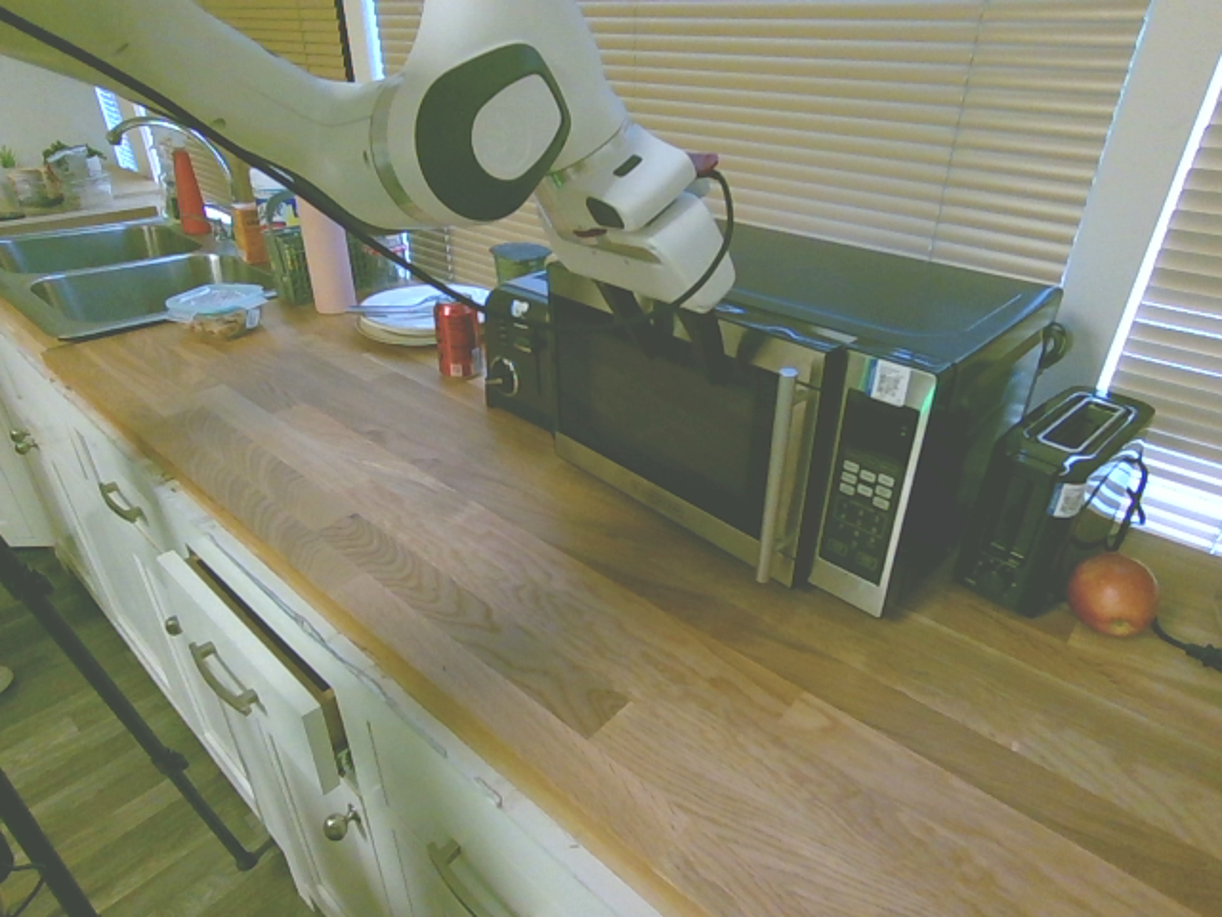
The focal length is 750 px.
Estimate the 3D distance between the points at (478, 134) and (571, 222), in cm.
12.6
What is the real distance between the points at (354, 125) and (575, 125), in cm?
13.8
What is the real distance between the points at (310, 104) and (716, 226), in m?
0.273
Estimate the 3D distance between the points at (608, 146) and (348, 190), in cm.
17.3
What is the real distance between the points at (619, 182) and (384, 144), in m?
0.149
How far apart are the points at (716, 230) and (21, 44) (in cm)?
37.5
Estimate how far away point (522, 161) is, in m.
0.442
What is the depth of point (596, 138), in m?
0.498
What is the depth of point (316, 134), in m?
0.480
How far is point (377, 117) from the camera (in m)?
0.440
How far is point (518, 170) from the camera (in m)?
0.441
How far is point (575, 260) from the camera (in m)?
0.646
